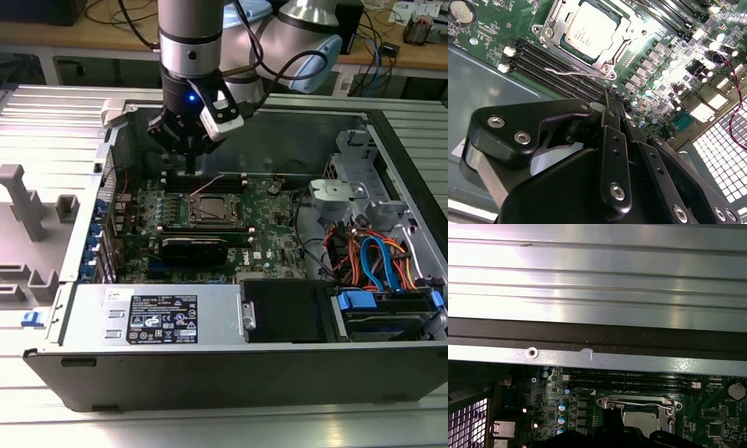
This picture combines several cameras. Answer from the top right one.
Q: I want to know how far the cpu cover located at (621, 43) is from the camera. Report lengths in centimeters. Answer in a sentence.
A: In camera coordinates, the cpu cover located at (621, 43) has a depth of 18.7 cm.
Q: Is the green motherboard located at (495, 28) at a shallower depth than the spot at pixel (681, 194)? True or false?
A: false
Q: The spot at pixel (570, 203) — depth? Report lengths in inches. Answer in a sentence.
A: From the viewpoint of this photo, the spot at pixel (570, 203) is 2.4 in away.
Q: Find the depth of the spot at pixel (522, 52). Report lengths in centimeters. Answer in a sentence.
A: Along the camera's viewing axis, the spot at pixel (522, 52) is 19.4 cm out.
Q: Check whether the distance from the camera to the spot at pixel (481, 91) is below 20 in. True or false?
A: true
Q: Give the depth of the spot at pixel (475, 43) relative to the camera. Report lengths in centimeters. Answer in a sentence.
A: The estimated depth of the spot at pixel (475, 43) from the camera is 19.4 cm.
